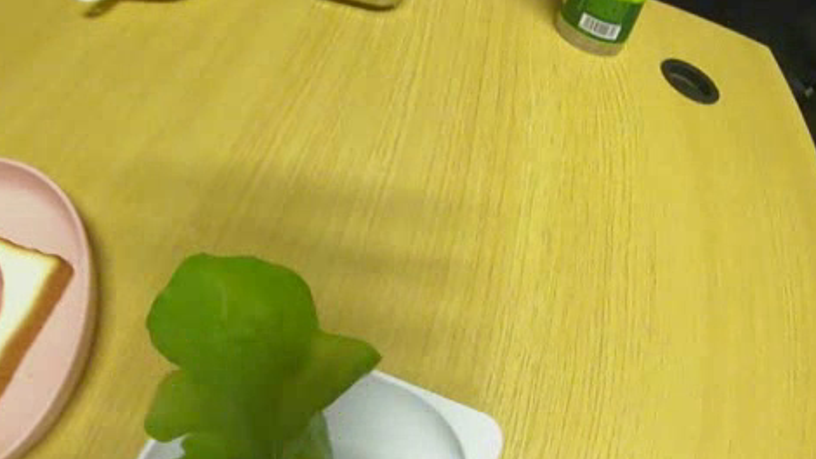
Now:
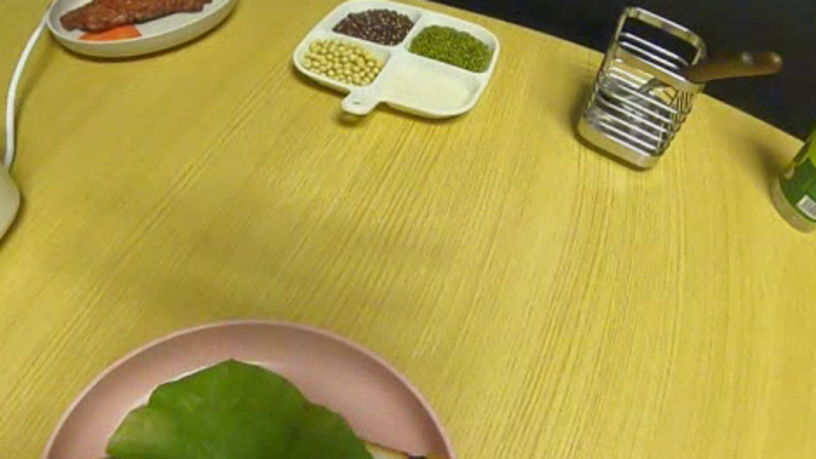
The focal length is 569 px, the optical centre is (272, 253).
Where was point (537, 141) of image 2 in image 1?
[270, 0]
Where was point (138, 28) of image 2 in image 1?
out of view
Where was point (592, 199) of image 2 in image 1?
[317, 36]
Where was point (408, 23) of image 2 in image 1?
out of view
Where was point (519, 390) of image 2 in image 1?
[200, 202]
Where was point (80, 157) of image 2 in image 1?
out of view
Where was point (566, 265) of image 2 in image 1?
[270, 94]
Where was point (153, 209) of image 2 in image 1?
out of view
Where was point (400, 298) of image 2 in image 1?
[98, 138]
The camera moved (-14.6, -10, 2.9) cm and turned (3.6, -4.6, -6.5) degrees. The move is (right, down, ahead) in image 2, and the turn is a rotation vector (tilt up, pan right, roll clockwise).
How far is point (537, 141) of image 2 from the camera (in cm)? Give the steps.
Match in image 1: (270, 0)
Lens distortion: too large to triangulate
Depth: about 38.9 cm
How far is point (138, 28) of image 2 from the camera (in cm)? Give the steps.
Match in image 1: out of view, so can't triangulate
Depth: about 49.4 cm
